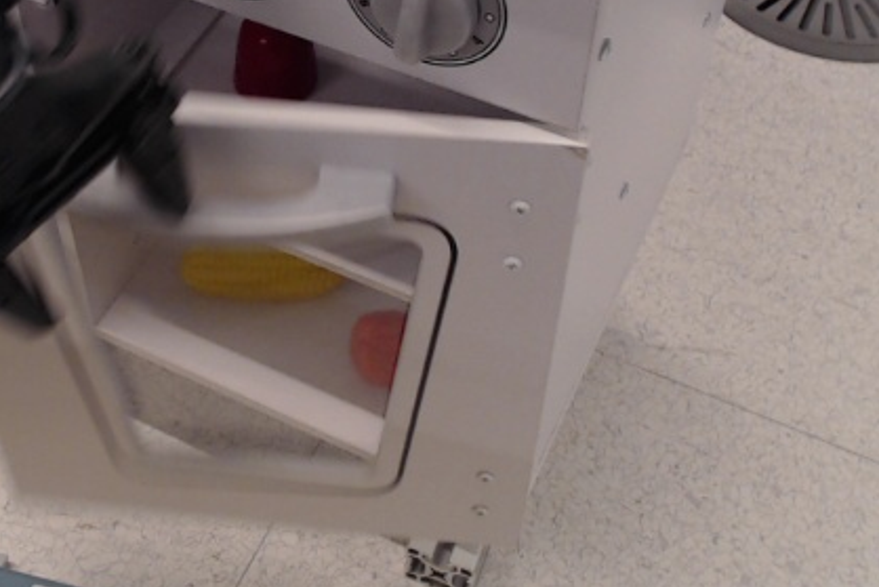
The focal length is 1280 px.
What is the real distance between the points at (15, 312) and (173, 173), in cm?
7.0
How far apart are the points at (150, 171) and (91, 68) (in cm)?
4.0
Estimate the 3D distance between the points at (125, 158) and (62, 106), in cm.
4.3
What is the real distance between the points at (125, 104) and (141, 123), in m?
0.008
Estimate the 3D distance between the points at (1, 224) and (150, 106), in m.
0.061
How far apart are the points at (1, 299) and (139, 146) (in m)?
0.066
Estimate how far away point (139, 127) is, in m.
0.413
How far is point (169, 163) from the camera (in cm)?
43.1
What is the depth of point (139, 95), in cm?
41.6
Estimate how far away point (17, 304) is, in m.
0.415
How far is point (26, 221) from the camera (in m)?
0.411
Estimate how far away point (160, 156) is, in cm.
42.6
